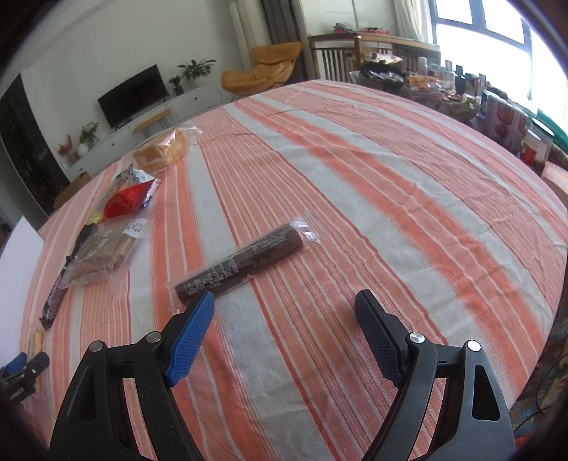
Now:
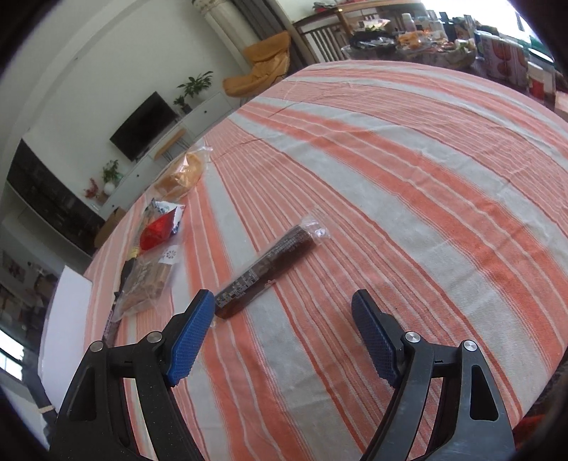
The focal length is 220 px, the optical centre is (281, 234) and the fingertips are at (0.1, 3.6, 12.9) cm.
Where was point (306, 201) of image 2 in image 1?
[296, 204]
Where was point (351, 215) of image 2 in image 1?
[342, 226]
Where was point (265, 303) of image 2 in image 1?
[239, 299]
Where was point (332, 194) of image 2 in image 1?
[325, 202]
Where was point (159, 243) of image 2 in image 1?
[125, 213]
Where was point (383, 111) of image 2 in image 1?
[384, 139]
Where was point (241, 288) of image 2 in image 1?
[217, 277]
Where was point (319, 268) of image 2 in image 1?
[304, 272]
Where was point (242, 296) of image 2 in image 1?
[216, 287]
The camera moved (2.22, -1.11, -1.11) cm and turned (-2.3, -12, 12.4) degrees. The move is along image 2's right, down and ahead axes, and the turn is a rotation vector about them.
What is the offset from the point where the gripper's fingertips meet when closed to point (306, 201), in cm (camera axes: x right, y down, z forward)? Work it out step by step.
Match in image 1: (296, 204)
Lens distortion: small
Corrected for the turn = (296, 204) rotated by (2.3, 12, -12.4) degrees = (335, 186)
Parallax in x = 335 - 306 = 29 px
Pixels from centre = 335 - 281 = 54 px
Depth = (focal length * move right - pixels from centre * move ahead) / parallax = (220 * 2.22 - 54 * (-1.11)) / 29 = (488.4 - (-59.94)) / 29 = 548.34 / 29 = 18.9 cm
Right of the camera = (x - centre x) * depth / focal length = (306 - 281) * 18.9 / 220 = 2.1 cm
Down from the camera = (y - centre y) * depth / focal length = (201 - 234) * 18.9 / 220 = -2.8 cm
From the fingertips = (right, down, depth) - fingertips = (2.1, -2.8, 18.9) - (0.1, 3.6, 12.9) = (2.0, -6.4, 6.0) cm
Between the fingers? no
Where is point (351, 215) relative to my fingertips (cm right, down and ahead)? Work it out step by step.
Match in image 1: (342, 226)
Lens distortion: small
Corrected for the turn = (342, 226) rotated by (2.3, 12, -12.4) degrees = (391, 197)
Parallax in x = 391 - 351 = 40 px
Pixels from centre = 391 - 281 = 110 px
Depth = (focal length * move right - pixels from centre * move ahead) / parallax = (220 * 2.22 - 110 * (-1.11)) / 40 = (488.4 - (-122.1)) / 40 = 610.5 / 40 = 15.3 cm
Right of the camera ~ 5.0 cm
Down from the camera ~ -1.4 cm
From the fingertips = (right, down, depth) - fingertips = (5.0, -1.4, 15.3) - (0.1, 3.6, 12.9) = (4.9, -5.0, 2.4) cm
Between the fingers? no
